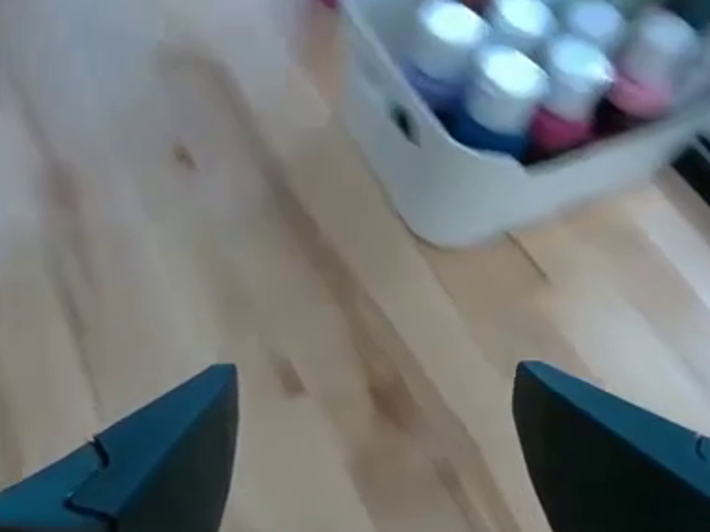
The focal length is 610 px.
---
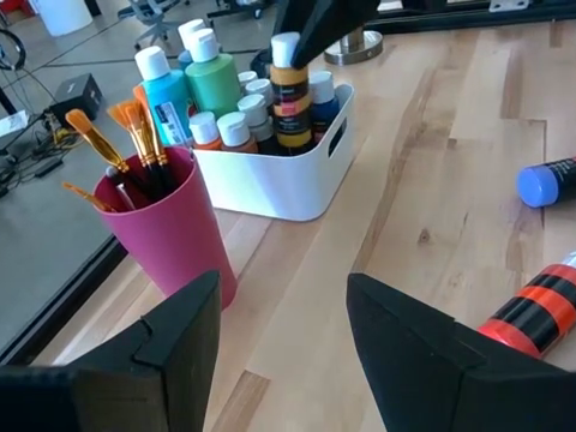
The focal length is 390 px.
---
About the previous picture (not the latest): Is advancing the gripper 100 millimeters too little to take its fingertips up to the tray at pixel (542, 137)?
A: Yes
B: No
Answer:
A
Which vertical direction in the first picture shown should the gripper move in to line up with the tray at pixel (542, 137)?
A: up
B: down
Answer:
A
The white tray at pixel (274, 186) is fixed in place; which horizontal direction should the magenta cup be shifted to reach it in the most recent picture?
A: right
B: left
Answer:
A
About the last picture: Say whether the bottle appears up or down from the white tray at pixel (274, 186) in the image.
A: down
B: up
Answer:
B
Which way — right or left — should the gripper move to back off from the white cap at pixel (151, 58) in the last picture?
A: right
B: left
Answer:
A
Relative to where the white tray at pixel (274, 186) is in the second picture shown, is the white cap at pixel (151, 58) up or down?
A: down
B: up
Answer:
B
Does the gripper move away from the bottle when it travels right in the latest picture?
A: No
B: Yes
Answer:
B
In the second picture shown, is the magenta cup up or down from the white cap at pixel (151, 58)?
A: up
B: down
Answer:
B
